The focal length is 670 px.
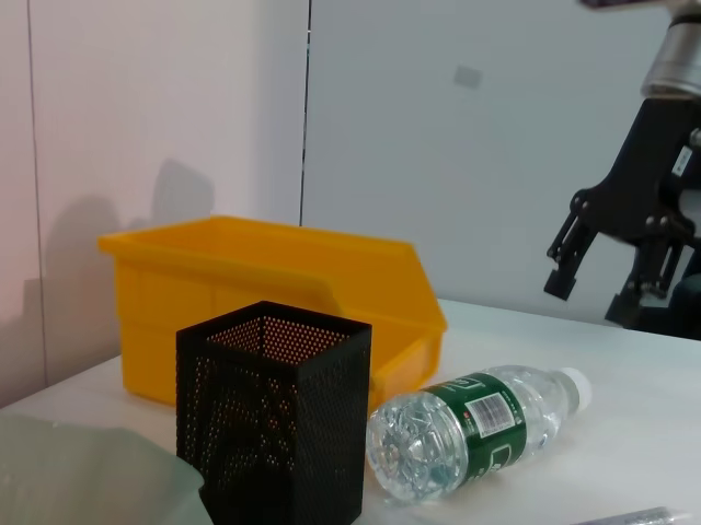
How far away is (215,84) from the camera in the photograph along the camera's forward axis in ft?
2.186

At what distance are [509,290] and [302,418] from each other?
1.750ft

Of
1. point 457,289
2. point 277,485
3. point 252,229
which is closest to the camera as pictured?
point 277,485

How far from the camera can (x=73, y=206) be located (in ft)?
1.736

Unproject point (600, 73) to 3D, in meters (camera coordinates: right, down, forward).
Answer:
(0.268, -0.199, 0.700)

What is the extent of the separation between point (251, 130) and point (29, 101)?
0.285 meters

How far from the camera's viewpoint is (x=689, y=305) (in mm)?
1251

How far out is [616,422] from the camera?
497 mm

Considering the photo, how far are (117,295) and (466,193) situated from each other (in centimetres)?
43.9

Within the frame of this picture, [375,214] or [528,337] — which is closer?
[528,337]

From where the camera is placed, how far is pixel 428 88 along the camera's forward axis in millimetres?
764

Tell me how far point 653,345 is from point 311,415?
49.3 cm

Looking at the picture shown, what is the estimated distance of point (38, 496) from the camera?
0.322 m

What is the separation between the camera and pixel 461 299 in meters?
0.802

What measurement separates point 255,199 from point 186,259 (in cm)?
33.5

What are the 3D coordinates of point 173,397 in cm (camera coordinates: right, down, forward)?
(-12.1, 9.5, 47.9)

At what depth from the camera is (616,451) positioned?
45.5 cm

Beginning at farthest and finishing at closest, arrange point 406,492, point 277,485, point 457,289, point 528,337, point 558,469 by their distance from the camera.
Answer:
point 457,289
point 528,337
point 558,469
point 406,492
point 277,485

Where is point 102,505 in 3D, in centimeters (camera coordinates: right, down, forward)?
(-11.2, 11.2, 31.3)

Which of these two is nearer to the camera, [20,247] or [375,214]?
[20,247]

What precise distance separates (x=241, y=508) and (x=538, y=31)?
59.2cm

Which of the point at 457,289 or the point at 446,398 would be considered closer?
the point at 446,398

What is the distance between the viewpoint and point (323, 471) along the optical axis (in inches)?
12.56
